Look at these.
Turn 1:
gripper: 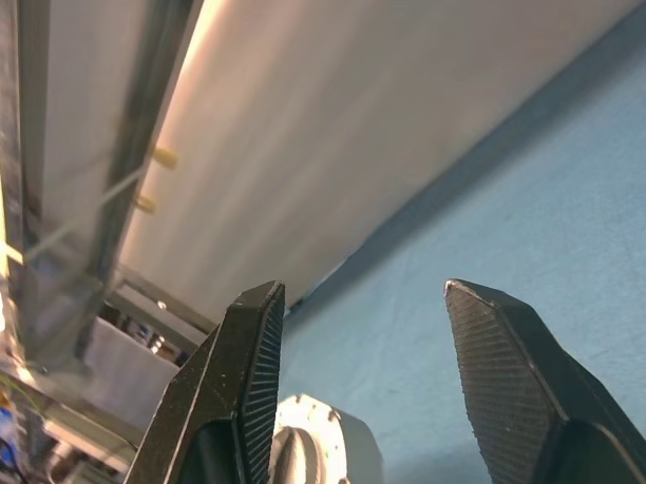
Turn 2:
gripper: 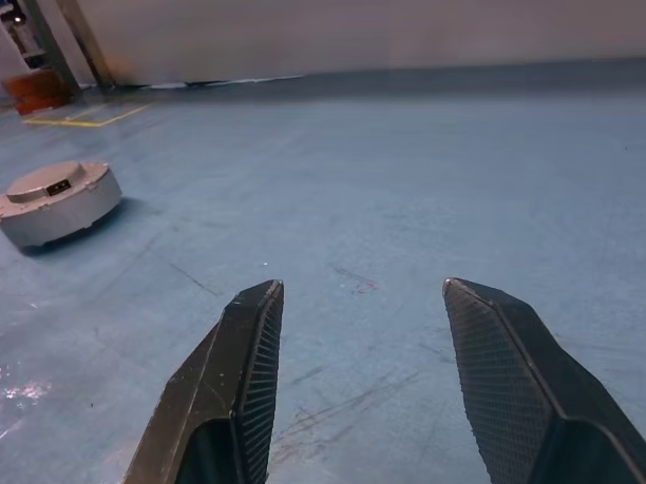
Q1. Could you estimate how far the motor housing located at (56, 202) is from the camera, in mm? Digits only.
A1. 293

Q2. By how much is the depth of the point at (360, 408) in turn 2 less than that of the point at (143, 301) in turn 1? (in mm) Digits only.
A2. 877

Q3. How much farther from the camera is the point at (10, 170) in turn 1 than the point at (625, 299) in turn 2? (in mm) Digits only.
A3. 226

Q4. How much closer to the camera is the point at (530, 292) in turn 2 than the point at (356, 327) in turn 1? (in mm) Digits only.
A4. 342

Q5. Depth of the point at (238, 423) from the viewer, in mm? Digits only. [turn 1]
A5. 62

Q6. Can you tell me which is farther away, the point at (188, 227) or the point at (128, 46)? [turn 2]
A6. point at (128, 46)

